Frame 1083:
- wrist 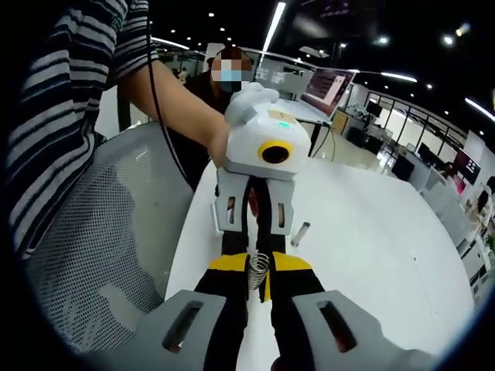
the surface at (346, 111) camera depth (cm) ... 421.0
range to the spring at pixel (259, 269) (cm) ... 11.3
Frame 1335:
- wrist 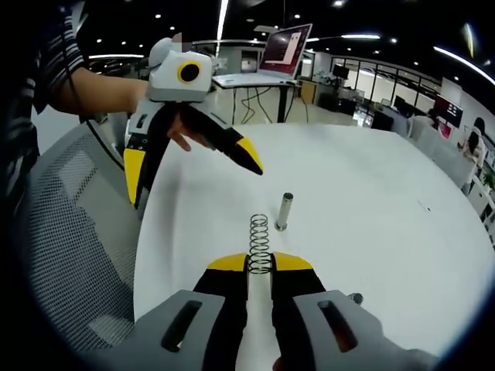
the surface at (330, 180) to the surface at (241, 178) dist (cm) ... 17.6
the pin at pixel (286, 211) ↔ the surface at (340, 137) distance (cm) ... 43.7
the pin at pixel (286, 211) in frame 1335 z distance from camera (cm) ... 19.1
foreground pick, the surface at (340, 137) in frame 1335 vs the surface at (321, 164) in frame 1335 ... surface at (321, 164) in frame 1335
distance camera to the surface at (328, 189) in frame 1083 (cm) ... 45.7
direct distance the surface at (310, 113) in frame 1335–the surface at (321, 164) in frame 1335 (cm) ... 385.9
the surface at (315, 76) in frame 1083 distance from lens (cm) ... 69.3
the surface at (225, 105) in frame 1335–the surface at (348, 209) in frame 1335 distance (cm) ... 348.3
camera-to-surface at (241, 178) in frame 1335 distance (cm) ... 29.5
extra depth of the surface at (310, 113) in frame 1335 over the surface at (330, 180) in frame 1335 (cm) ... 329.7
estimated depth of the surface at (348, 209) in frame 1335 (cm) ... 24.0
